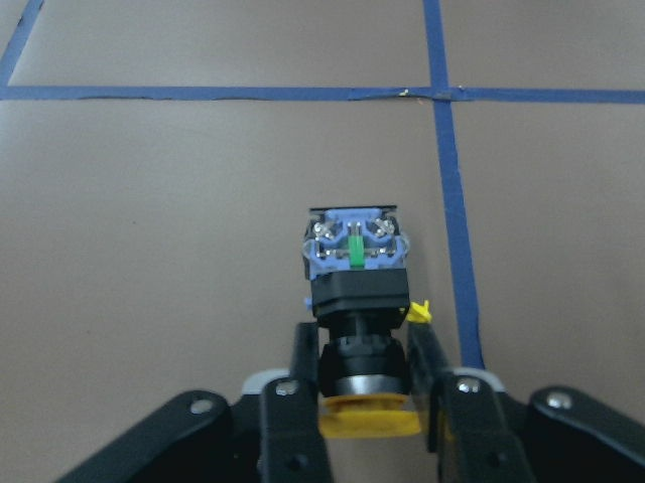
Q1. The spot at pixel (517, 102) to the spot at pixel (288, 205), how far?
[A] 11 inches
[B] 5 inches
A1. B

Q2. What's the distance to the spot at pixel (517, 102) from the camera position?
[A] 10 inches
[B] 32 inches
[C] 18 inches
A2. A

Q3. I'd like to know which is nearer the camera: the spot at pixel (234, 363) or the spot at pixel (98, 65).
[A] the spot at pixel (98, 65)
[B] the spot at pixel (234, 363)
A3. B

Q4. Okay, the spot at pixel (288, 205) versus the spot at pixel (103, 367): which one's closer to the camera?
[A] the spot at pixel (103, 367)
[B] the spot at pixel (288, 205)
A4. A

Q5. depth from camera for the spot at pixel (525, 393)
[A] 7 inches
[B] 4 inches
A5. A

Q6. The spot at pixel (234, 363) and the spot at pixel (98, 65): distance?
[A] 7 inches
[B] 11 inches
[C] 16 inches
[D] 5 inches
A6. A

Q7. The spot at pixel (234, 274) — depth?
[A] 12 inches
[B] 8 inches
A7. B

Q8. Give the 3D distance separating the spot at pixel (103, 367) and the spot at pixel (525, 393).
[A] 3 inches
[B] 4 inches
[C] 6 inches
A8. C

